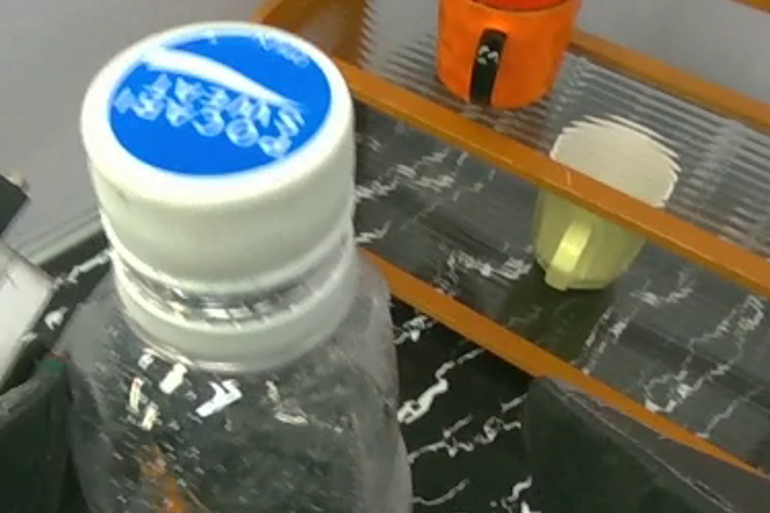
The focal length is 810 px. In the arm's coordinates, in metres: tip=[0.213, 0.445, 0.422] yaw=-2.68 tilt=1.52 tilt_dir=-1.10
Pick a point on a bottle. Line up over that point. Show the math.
Bottle: pixel (241, 466)
Where the gripper would land: (288, 394)
Error right in the picture ≈ -0.006 m
Error up in the picture ≈ -0.023 m
Picture right, in the arm's axes = (cos(yaw), sin(yaw)) = (cos(-2.68), sin(-2.68)) = (-0.895, -0.445)
Picture up, in the arm's axes = (-sin(yaw), cos(yaw)) = (0.445, -0.895)
Move = error right × picture right + error up × picture up = -0.006 × (-0.895, -0.445) + (-0.023) × (0.445, -0.895) = (-0.005, 0.023) m
New position = tip + move = (0.213, 0.445) + (-0.005, 0.023) = (0.208, 0.468) m
Length of the move = √((-0.005)² + 0.023²) = 0.024 m
Already lined up (within 0.02 m)? 0.024 ≥ 0.02, so no
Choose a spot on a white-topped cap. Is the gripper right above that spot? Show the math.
White-topped cap: pixel (215, 124)
Where the gripper would land: (288, 394)
Error right in the picture ≈ -0.002 m
Error up in the picture ≈ -0.011 m, after correcting for the viewing angle (in raw pixels, the point is above the landing spot)
Picture right, in the arm's axes = (cos(yaw), sin(yaw)) = (cos(-2.68), sin(-2.68)) = (-0.895, -0.445)
Picture up, in the arm's axes = (-sin(yaw), cos(yaw)) = (0.445, -0.895)
Move = error right × picture right + error up × picture up = -0.002 × (-0.895, -0.445) + (-0.011) × (0.445, -0.895) = (-0.003, 0.011) m
New position = tip + move = (0.213, 0.445) + (-0.003, 0.011) = (0.210, 0.456) m
Length of the move = √((-0.003)² + 0.011²) = 0.011 m
Lined up (within 0.02 m)? 0.011 < 0.02, so yes
